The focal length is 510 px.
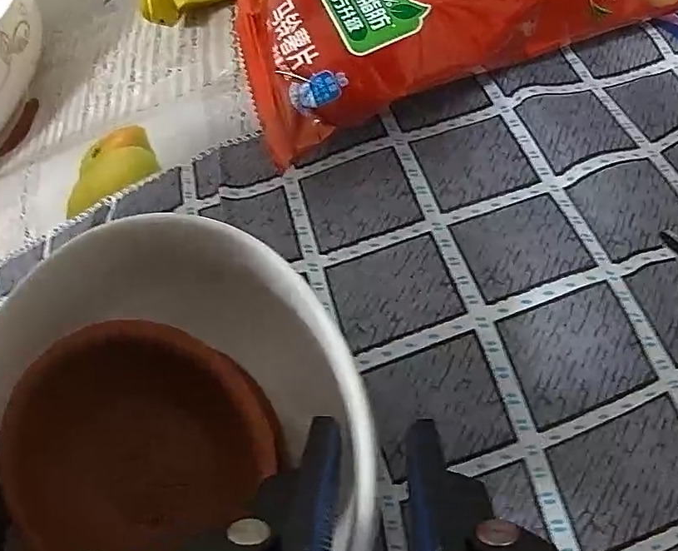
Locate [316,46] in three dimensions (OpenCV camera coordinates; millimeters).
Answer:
(-8, -77, 160)

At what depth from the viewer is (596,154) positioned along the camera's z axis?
0.16m

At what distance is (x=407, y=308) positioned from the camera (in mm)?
154

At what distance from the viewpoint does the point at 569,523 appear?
10.5 cm

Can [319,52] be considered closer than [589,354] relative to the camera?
No

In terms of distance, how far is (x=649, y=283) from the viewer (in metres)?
0.13

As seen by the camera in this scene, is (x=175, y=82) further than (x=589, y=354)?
Yes

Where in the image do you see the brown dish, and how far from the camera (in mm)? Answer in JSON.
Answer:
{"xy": [131, 429], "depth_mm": 121}

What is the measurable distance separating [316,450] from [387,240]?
8.7cm

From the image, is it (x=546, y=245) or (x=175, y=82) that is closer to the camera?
(x=546, y=245)

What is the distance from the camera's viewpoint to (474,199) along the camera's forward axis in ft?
0.55

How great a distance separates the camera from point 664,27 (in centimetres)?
17.2

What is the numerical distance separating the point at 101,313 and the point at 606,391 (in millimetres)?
142

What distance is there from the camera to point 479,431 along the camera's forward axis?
13.2 cm

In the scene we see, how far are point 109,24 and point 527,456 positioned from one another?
359 mm

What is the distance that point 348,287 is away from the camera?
0.16 metres

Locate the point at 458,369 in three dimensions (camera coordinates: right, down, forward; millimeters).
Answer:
(34, 26, 140)
